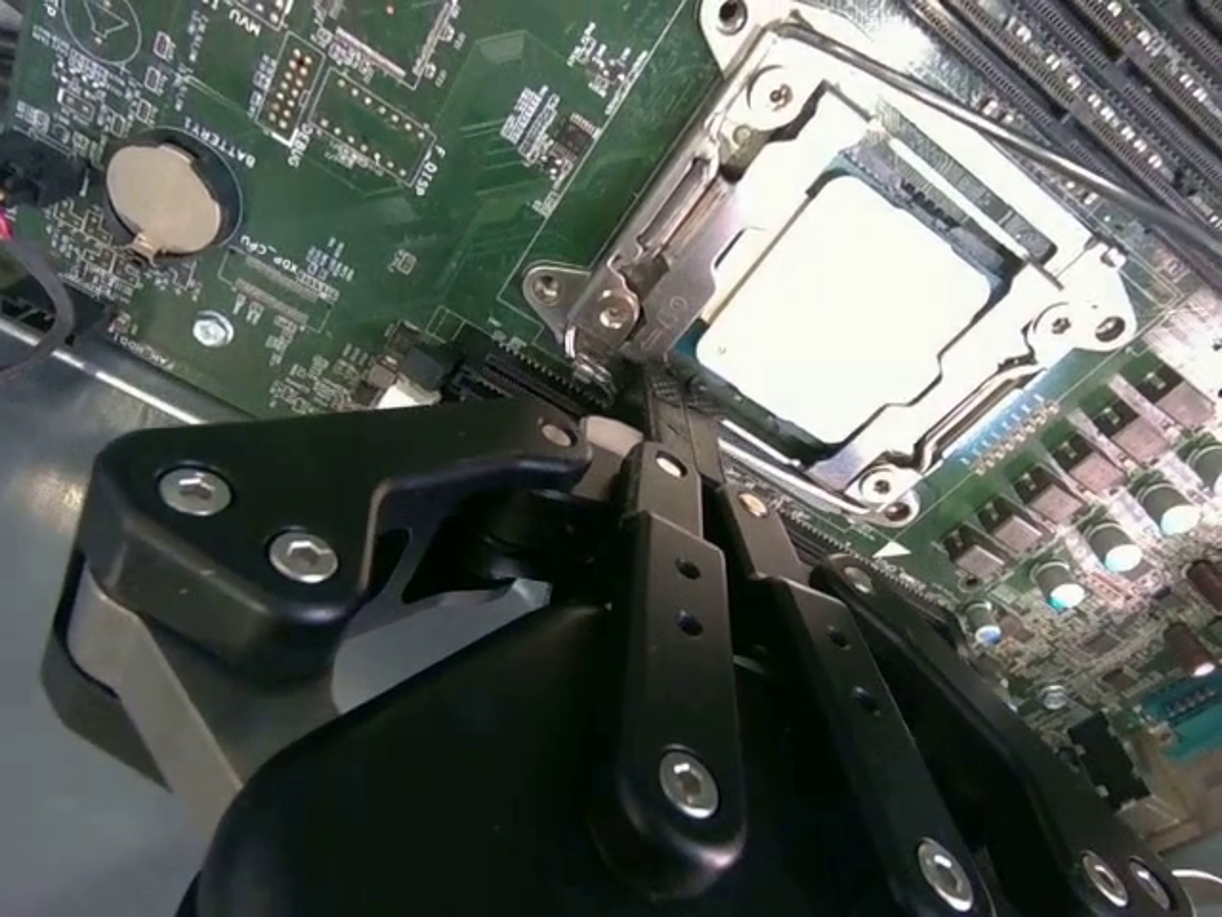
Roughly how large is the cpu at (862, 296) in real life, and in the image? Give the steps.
True size ≈ 4.4 cm
Edge pixels: (775, 415), (918, 221)
Apparent size = sqrt((918 - 775)^2 + (415 - 221)^2) = 241 px
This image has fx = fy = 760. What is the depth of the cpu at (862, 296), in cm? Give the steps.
Distance from the camera = focal length * true size / apparent size = 760 * 4.4 / 241 = 13.9 cm
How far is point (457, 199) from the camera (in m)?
0.138
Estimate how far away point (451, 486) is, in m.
0.093
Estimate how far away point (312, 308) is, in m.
0.151
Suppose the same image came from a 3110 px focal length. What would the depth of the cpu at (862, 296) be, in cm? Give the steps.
Distance from the camera = focal length * true size / apparent size = 3110 * 4.4 / 241 = 56.8 cm
